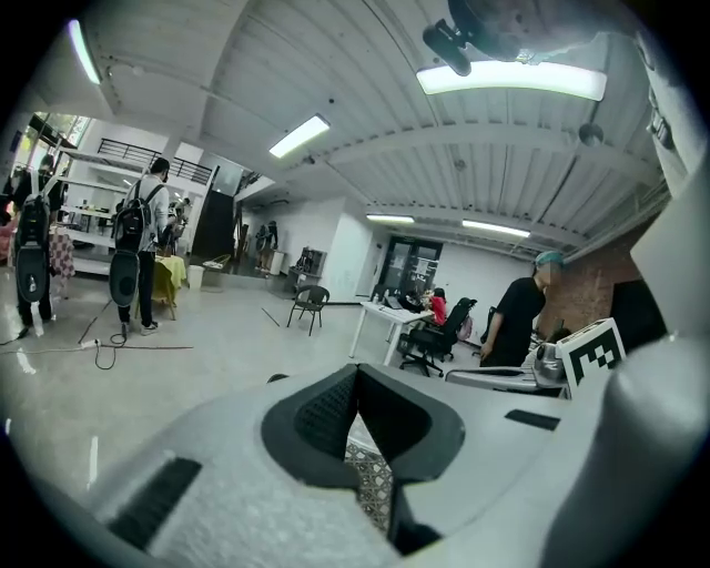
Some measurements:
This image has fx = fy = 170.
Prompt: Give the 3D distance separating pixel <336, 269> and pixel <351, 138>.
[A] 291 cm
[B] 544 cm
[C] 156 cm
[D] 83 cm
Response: [A] 291 cm

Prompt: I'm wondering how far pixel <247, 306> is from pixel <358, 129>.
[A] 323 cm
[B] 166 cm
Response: [A] 323 cm

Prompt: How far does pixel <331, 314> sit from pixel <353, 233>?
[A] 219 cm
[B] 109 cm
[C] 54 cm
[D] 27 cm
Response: [A] 219 cm

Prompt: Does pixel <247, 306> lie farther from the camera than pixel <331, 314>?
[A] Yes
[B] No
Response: [B] No

